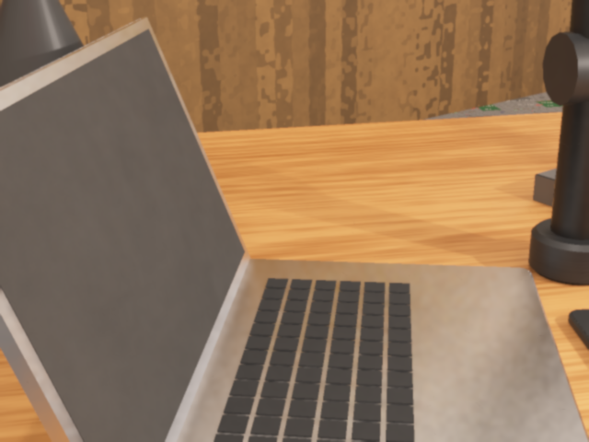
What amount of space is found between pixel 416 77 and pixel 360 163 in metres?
2.654

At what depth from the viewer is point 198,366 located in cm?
54.0

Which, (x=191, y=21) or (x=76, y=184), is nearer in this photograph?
(x=76, y=184)

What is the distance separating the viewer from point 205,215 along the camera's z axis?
64.0 centimetres

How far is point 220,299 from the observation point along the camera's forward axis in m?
0.614

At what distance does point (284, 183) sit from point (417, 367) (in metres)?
0.419

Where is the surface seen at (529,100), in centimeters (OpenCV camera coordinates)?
(108.8, -55.6, 395.9)

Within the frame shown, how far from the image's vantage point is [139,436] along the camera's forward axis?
43.7cm

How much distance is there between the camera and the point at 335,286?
659 millimetres

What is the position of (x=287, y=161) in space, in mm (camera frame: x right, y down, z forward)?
(-8, -70, 1011)

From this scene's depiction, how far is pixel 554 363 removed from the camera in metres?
0.551

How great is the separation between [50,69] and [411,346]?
0.947ft

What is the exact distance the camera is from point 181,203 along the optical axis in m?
0.599

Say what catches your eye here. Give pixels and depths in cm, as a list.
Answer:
- laptop [219,326]: 59.7 cm

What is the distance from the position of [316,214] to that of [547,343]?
321mm

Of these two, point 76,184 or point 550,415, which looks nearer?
point 76,184

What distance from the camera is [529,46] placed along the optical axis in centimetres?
395.1

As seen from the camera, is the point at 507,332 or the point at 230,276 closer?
the point at 507,332
